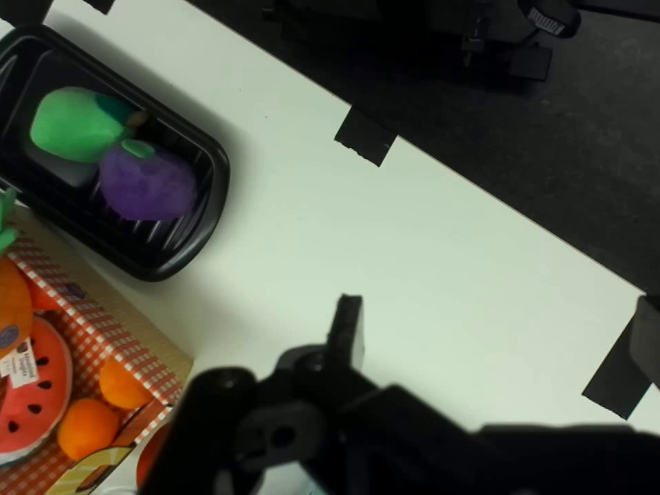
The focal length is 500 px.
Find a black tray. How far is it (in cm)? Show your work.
Pixel: (34, 64)
Edge pixels: (49, 219), (138, 87)
Apparent span = sqrt((138 - 49)^2 + (219 - 87)^2) = 159 px
Physical span ≈ 14.8 cm
Depth = focal length * physical span / apparent span = 500 * 14.8 / 159 = 46.5 cm
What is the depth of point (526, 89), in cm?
121.5
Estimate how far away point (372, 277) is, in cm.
48.5
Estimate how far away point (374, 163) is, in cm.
47.0
